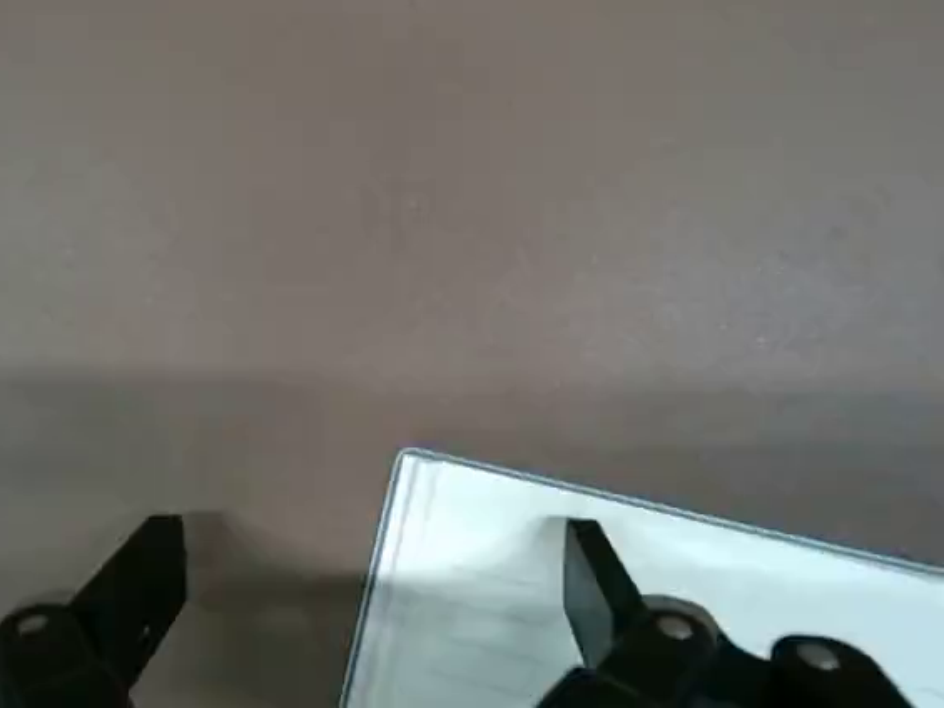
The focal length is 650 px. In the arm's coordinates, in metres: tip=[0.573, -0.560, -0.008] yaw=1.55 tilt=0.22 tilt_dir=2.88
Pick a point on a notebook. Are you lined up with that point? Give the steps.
Notebook: pixel (463, 628)
Going straight down, the gripper lands at: (378, 526)
Error right in the picture ≈ 0.019 m
Error up in the picture ≈ -0.021 m
Picture right, in the arm's axes = (cos(yaw), sin(yaw)) = (cos(1.55), sin(1.55)) = (0.021, 1.000)
Picture up, in the arm's axes = (-sin(yaw), cos(yaw)) = (-1.000, 0.021)
Move = error right × picture right + error up × picture up = 0.019 × (0.021, 1.000) + (-0.021) × (-1.000, 0.021) = (0.021, 0.019) m
New position = tip + move = (0.573, -0.560) + (0.021, 0.019) = (0.594, -0.541) m
Length of the move = √(0.021² + 0.019²) = 0.028 m
Lined up (within 0.02 m)? 0.028 ≥ 0.02, so no
